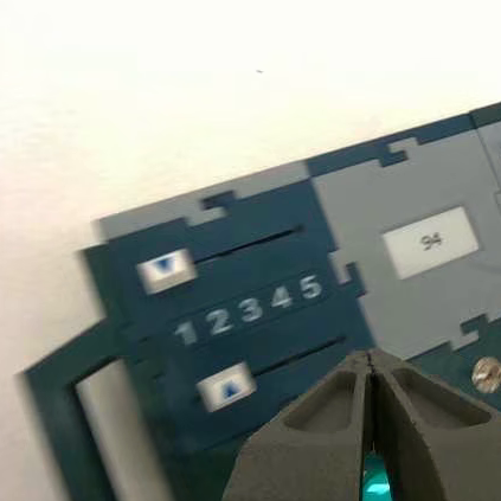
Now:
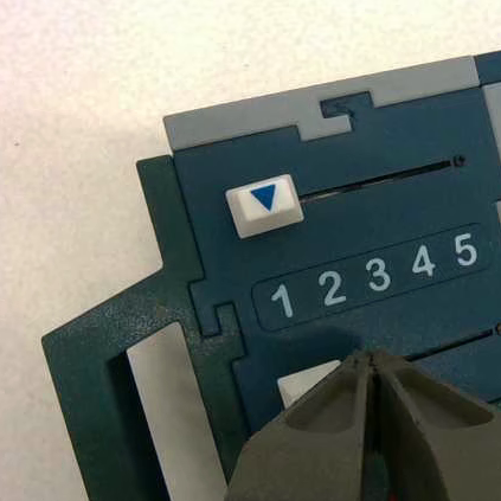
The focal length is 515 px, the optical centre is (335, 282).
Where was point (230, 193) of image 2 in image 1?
[142, 265]
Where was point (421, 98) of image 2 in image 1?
[269, 191]
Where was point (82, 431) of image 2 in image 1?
[50, 436]
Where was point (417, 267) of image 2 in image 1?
[275, 302]
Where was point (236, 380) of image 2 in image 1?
[157, 390]
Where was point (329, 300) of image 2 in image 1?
[219, 329]
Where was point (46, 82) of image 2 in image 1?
[9, 198]
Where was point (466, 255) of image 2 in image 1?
[310, 291]
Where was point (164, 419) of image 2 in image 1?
[115, 446]
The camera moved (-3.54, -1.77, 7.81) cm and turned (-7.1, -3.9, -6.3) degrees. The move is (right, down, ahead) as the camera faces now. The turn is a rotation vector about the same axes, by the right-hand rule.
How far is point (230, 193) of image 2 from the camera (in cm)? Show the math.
Match in image 1: (142, 265)
Lens distortion: small
Corrected for the turn = (142, 265) rotated by (7.1, 3.9, 6.3) degrees = (185, 183)
Shift in x = 185 - 230 = -45 px
Pixels from centre = 185 - 335 = -150 px
Depth = (focal length * move right - pixels from centre * move ahead) / shift = (515 * (-3.54) - (-150) * 7.81) / (-45) = (-1823.1 - (-1171.5)) / (-45) = -651.6 / (-45) = 14.5 cm
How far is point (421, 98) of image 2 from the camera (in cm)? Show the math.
Match in image 1: (269, 191)
Lens distortion: small
Corrected for the turn = (269, 191) rotated by (7.1, 3.9, 6.3) degrees = (317, 119)
Shift in x = 317 - 421 = -104 px
Pixels from centre = 317 - 335 = -18 px
Depth = (focal length * move right - pixels from centre * move ahead) / shift = (515 * (-3.54) - (-18) * 7.81) / (-104) = (-1823.1 - (-140.58)) / (-104) = -1682.52 / (-104) = 16.2 cm
